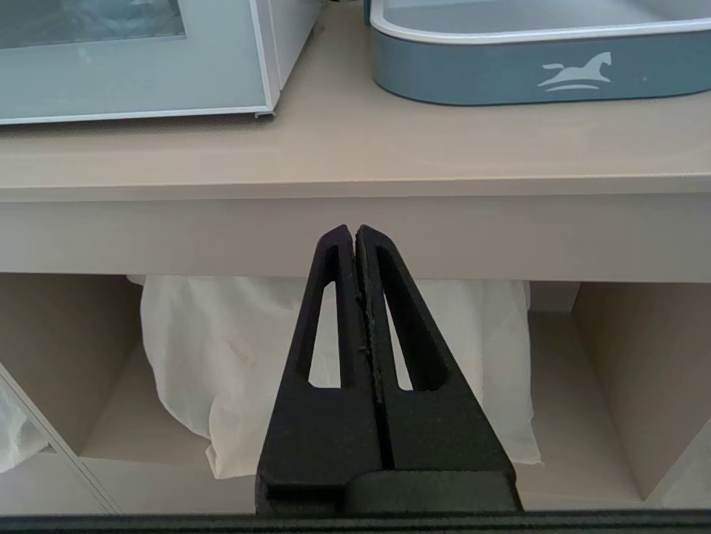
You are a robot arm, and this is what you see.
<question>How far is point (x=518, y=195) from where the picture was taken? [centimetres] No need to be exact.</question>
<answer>35 centimetres</answer>
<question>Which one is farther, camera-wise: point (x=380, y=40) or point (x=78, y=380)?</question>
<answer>point (x=78, y=380)</answer>
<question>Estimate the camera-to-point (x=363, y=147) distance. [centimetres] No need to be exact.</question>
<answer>39 centimetres</answer>
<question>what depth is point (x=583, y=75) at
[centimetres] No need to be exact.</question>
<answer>41 centimetres</answer>
